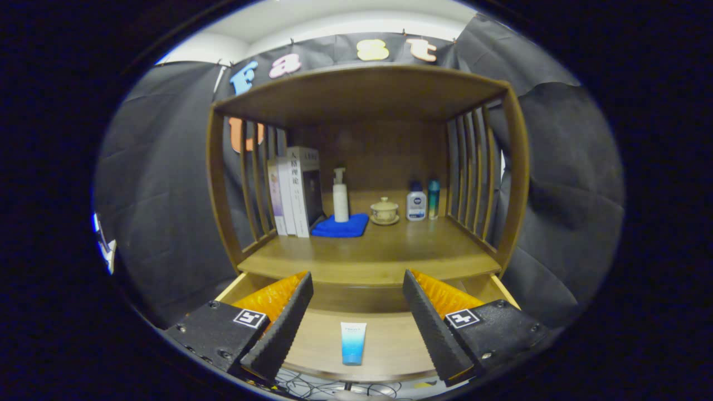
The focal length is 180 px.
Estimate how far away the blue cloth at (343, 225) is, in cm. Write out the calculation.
Actual span ≈ 14.8 cm
Edge pixels: (314, 227), (366, 224)
Span in pixels = √((366 − 314)² + (227 − 224)²) = 52 px
Distance = focal length × actual span / span in pixels = 180 × 14.8 / 52 = 51.2 cm
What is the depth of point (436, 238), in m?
0.420
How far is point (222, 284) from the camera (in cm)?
92.5
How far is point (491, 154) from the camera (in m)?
0.281
